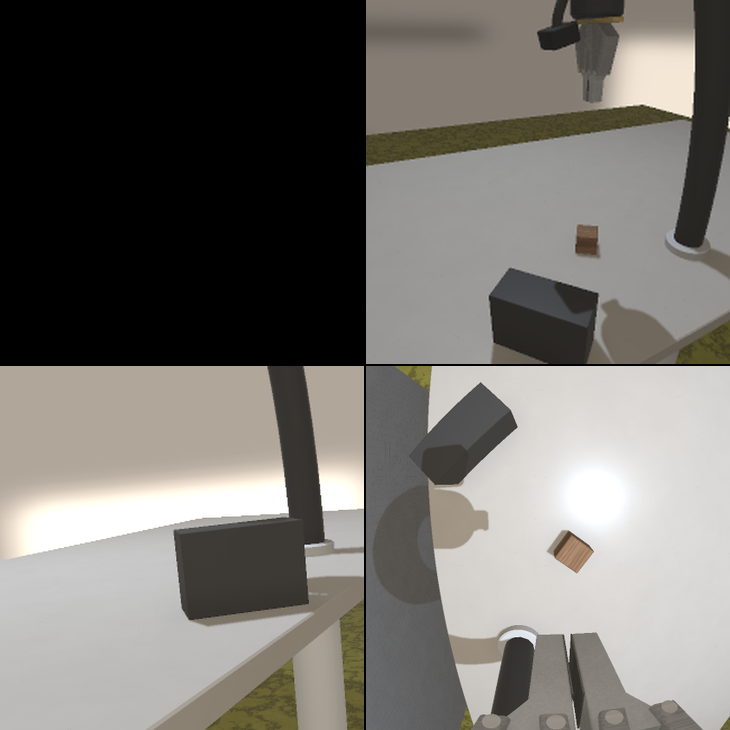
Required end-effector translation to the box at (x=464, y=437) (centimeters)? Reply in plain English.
10.6cm left, 13.6cm up and 22.7cm forward from the fingertips.
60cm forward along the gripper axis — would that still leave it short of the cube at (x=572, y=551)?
No
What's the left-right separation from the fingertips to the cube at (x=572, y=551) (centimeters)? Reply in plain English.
Around 4.1cm right.
